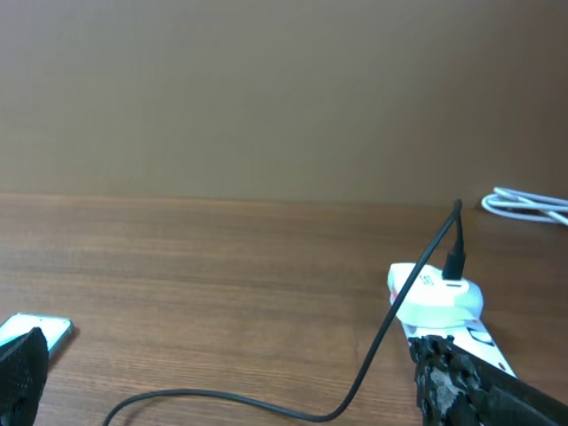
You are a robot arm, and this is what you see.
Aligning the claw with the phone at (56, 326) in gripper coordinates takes 16.7 cm to the left and 17.5 cm down.
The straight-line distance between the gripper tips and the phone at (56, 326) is 31.9 cm.
